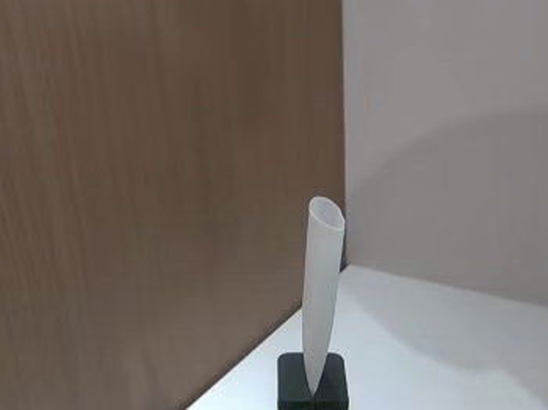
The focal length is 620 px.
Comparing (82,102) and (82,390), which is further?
(82,390)

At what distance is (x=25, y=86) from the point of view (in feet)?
1.325

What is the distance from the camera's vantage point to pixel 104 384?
0.501m

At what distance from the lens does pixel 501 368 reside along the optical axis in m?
0.622

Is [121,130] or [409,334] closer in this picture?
[121,130]

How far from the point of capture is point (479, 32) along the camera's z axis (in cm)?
66.3

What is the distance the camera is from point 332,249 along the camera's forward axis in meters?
0.162

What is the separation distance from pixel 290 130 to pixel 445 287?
0.298 meters

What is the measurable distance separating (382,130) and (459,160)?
101mm

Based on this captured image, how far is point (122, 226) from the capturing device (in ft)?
1.624

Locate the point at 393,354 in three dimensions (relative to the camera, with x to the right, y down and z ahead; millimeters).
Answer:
(130, 163, 660)

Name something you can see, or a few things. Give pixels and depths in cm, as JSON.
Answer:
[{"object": "straw", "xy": [321, 288], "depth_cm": 16.4}]

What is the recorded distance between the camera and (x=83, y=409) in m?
0.486

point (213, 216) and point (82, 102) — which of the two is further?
point (213, 216)

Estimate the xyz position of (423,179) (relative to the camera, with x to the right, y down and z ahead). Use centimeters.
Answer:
(18.5, -3.1, 76.0)

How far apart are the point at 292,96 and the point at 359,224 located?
235 mm

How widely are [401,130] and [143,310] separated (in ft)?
1.287

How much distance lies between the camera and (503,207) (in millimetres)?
718
